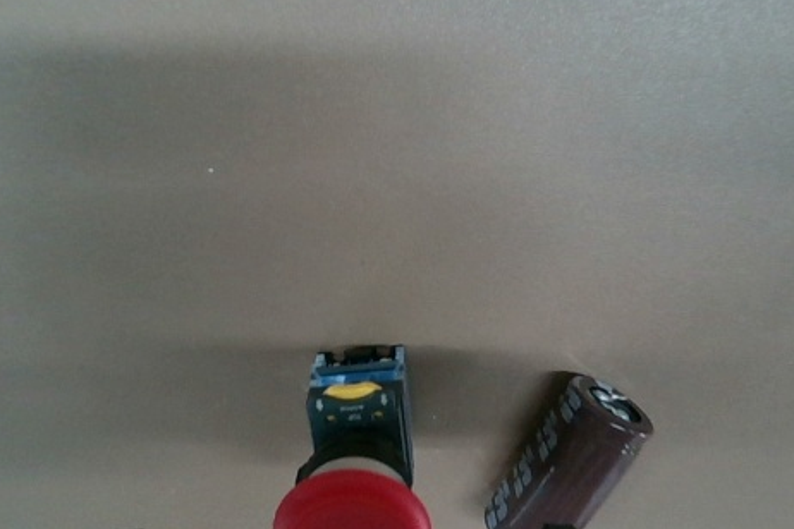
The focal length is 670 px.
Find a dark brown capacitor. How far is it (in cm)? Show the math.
Location: (593, 430)
Endpoints: (525, 444), (603, 501)
Span in pixels = √((603 - 525)² + (501 - 444)²) = 97 px
Actual span ≈ 3.0 cm
Distance = focal length · actual span / span in pixels = 670 · 3.0 / 97 = 20.7 cm
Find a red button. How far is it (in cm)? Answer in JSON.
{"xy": [353, 528], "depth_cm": 15.7}
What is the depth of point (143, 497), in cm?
24.5
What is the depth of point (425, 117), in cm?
19.6
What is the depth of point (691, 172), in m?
0.202
